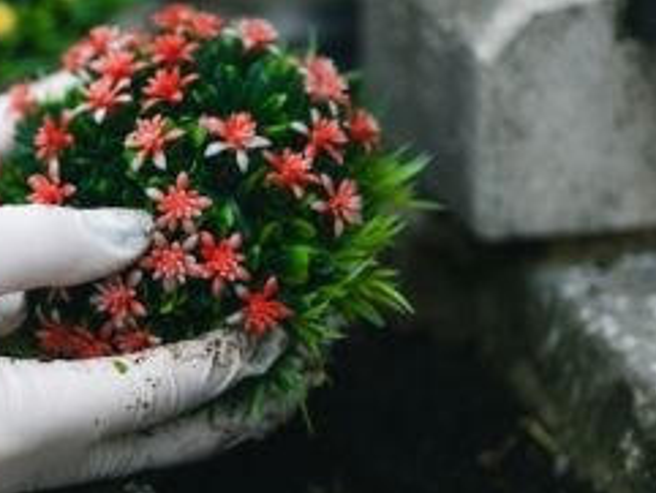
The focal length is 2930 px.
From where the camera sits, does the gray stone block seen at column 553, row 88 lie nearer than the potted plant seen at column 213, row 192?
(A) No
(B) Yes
A
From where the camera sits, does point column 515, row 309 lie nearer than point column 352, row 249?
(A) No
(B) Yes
A
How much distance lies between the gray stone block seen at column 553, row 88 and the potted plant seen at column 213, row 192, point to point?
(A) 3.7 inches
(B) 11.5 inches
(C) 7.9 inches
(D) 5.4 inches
C
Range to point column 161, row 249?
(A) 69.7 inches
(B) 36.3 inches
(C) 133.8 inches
B
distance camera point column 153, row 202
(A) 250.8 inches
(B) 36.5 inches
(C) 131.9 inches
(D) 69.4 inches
B
